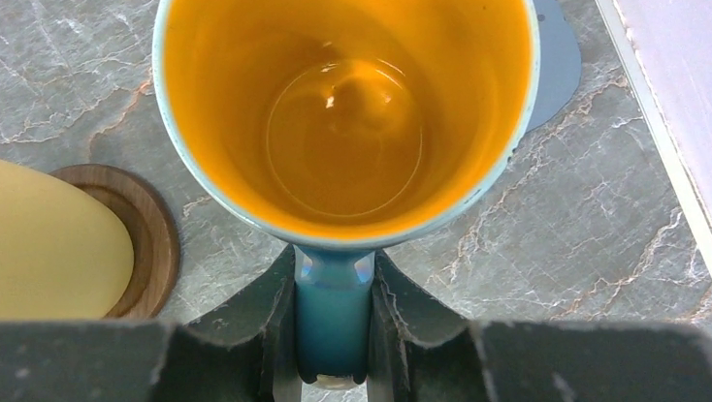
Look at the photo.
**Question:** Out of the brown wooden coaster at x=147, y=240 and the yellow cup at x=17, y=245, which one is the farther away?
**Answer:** brown wooden coaster

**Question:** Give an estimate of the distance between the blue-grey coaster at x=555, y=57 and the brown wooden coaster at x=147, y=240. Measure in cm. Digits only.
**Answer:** 21.8

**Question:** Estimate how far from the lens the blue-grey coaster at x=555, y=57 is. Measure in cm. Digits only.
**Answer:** 21.2

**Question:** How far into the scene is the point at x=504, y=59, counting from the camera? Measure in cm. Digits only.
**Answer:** 9.0

